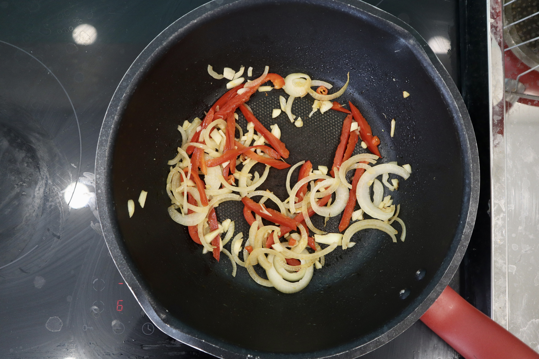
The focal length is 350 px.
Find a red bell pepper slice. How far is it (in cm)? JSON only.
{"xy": [237, 153], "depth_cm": 26.0}
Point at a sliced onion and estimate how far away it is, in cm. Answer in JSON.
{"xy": [365, 189], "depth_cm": 27.6}
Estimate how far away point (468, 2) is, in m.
0.27
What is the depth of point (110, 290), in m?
0.24
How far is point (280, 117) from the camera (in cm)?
28.4
